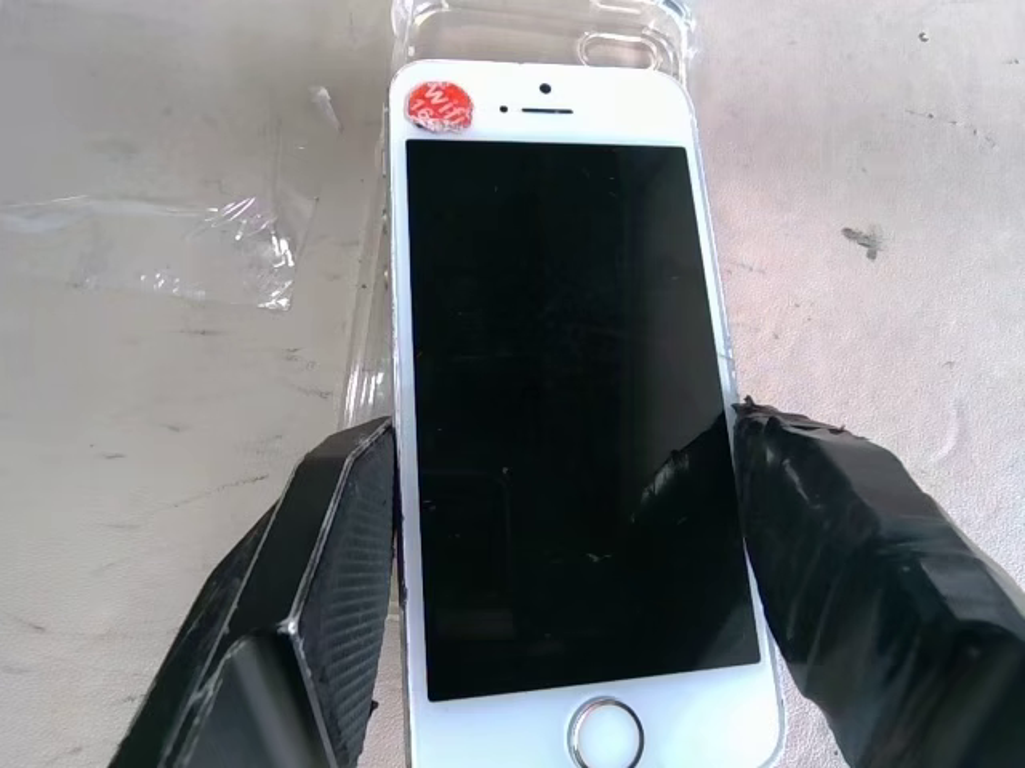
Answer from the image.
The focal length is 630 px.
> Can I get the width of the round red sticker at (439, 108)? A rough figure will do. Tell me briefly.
Measured across, the round red sticker at (439, 108) comes to 1cm.
